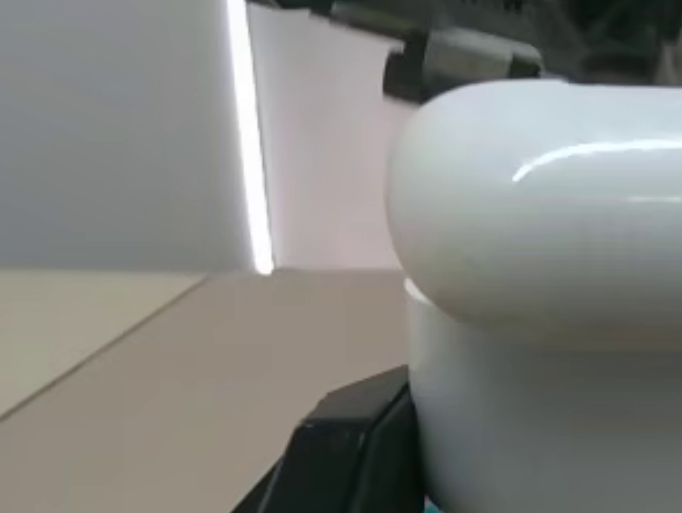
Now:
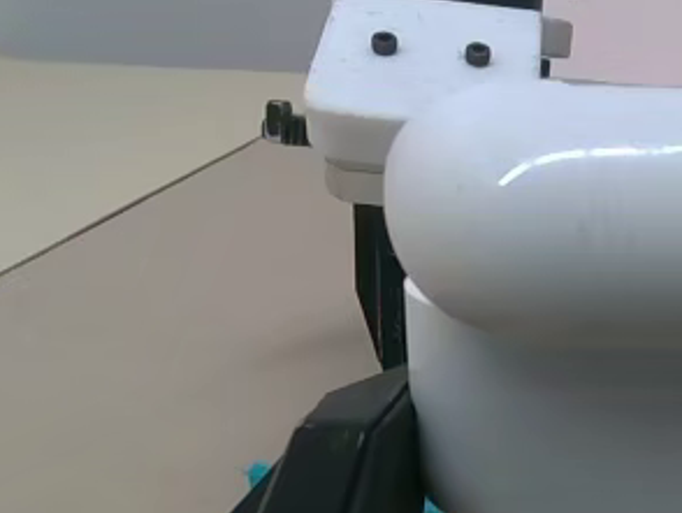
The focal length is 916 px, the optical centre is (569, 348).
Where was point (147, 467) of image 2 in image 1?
out of view
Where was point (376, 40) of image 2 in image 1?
moved
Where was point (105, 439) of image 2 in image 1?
out of view
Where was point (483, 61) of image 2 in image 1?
hidden
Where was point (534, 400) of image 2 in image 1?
moved
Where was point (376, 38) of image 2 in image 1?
moved
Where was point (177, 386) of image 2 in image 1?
out of view
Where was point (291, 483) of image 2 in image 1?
on the gripper
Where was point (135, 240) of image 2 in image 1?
out of view
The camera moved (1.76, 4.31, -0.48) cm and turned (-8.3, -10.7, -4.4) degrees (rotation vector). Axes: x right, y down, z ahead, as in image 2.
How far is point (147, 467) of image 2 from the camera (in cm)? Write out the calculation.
In image 1: out of view, so can't triangulate
Depth ≈ 26.0 cm
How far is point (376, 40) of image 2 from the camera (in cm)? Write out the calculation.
In image 1: it moved, so can't triangulate
Depth ≈ 18.7 cm
